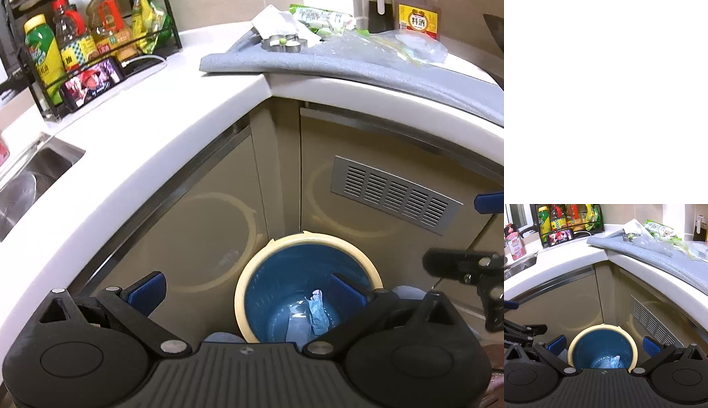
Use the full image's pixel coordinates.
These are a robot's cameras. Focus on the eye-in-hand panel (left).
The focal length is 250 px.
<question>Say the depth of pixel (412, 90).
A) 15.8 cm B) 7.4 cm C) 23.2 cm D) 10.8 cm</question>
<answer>C)</answer>
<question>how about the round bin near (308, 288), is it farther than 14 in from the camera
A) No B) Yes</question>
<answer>B)</answer>
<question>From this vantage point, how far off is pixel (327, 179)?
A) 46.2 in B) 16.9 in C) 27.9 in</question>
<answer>B)</answer>
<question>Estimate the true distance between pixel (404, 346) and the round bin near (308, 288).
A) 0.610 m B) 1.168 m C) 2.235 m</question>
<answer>A)</answer>
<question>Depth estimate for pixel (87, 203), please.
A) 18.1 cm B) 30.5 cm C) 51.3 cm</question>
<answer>A)</answer>
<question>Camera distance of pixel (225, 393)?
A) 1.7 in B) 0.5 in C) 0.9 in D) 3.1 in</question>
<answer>A)</answer>
